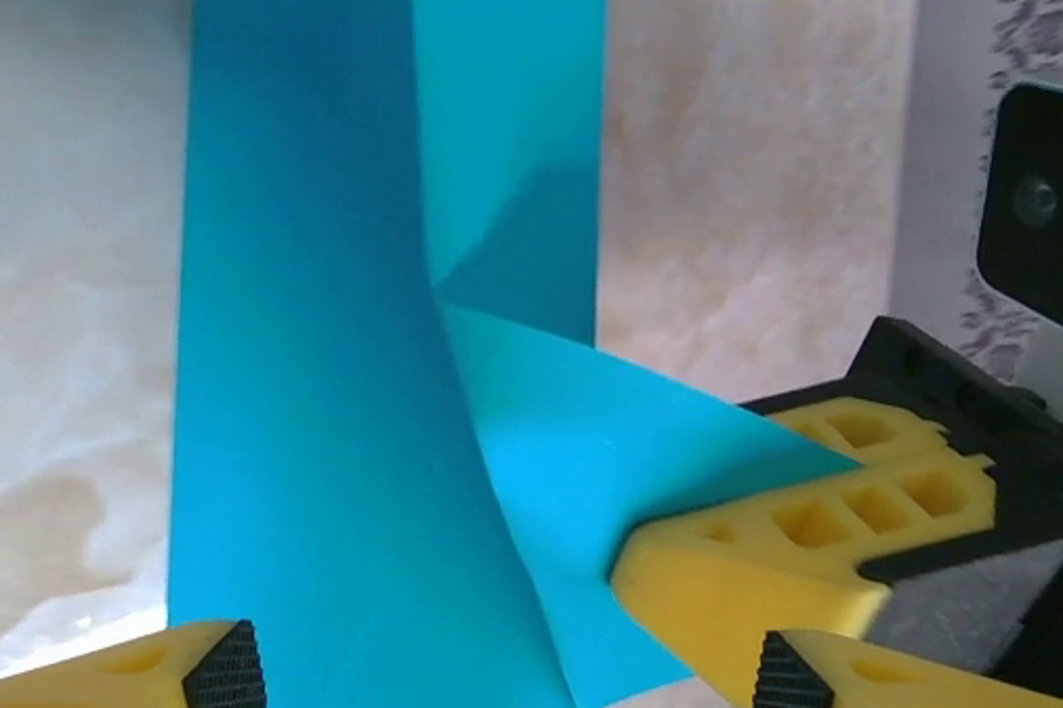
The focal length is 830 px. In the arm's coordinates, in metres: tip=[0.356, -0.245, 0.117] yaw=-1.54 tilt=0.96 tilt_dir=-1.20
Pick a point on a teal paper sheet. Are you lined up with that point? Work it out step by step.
Teal paper sheet: at (417, 463)
Going straight down, the gripper lands at: (71, 487)
Offset right in the image: about 0.088 m
Offset up in the image: about -0.015 m, after correcting for the viewing angle (in raw pixels, the point is above the landing spot)
Image right, in the arm's axes = (cos(yaw), sin(yaw)) = (cos(-1.54), sin(-1.54)) = (0.031, -1.000)
Image up, in the arm's axes = (-sin(yaw), cos(yaw)) = (1.000, 0.031)
Move = offset right * image right + offset up * image up = 0.088 * (0.031, -1.000) + (-0.015) * (1.000, 0.031) = (-0.012, -0.088) m
Goal = tip + move = (0.356, -0.245) + (-0.012, -0.088) = (0.344, -0.333) m
Length of the move = sqrt((-0.012)^2 + (-0.088)^2) = 0.089 m
Lined up (within 0.02 m)? 0.089 >= 0.02, so no
